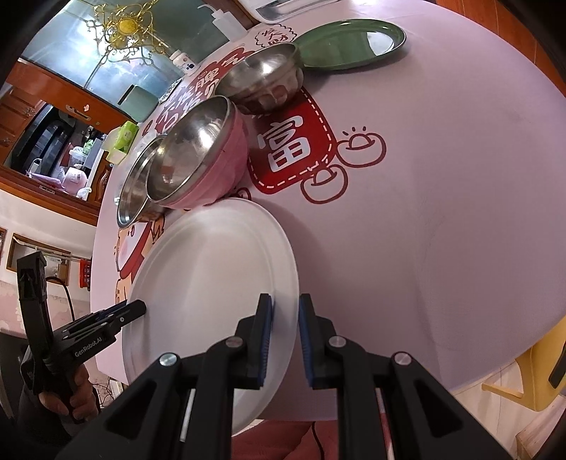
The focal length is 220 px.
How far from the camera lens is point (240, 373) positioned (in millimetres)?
65

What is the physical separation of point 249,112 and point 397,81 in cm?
16.4

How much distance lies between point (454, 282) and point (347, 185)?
0.11m

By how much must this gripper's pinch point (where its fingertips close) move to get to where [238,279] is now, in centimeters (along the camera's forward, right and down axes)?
(4.3, -3.8, -0.7)

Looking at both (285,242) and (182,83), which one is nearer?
(285,242)

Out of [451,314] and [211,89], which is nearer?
[451,314]

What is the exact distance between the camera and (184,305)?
0.634ft

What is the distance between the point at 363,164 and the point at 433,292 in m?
0.11

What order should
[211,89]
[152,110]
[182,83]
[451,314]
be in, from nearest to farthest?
[451,314] → [211,89] → [182,83] → [152,110]

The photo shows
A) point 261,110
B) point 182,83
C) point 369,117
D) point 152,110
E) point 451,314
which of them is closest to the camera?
point 451,314

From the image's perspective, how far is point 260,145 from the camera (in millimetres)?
216

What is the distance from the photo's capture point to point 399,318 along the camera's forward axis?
0.12 m

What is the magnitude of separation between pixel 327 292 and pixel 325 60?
0.892ft

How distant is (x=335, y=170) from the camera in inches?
6.55

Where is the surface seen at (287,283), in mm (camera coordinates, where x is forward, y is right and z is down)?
(128, 2, 24)

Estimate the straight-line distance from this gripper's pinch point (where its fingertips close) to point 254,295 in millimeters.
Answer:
39

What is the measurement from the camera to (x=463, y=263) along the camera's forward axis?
10.5 cm

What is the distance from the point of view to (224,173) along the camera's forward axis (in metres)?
0.17

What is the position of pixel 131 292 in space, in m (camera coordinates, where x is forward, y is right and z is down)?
(0.209, -0.184, 0.059)

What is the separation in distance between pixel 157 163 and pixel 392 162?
236 millimetres

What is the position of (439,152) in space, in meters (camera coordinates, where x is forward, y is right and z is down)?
(0.126, 0.123, -0.072)

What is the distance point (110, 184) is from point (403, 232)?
2.739ft

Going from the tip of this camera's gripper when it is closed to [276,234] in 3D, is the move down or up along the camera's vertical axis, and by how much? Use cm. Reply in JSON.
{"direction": "up", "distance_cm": 4.3}

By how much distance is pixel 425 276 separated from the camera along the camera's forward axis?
0.384ft

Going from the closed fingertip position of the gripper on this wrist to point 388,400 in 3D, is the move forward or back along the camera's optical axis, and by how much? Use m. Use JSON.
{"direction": "back", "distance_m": 0.074}

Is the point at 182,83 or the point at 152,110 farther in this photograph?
the point at 152,110

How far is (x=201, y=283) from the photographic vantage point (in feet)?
0.63
